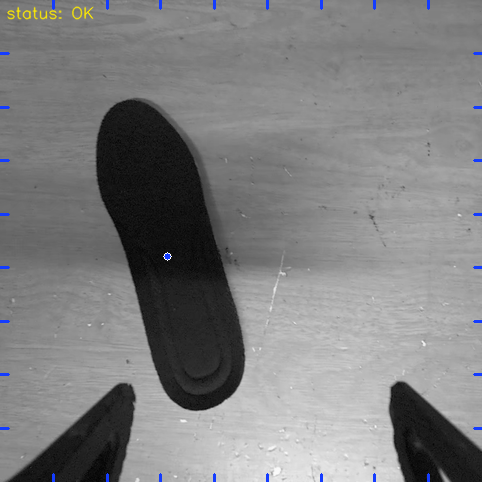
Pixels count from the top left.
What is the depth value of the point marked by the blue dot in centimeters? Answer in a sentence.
The range from the camera to the point marked by the blue dot is 21 centimeters.

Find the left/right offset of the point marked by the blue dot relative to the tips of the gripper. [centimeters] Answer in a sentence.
I need to move sideways to line up with the point marked by the blue dot, and the move is 7 centimeters to the left.

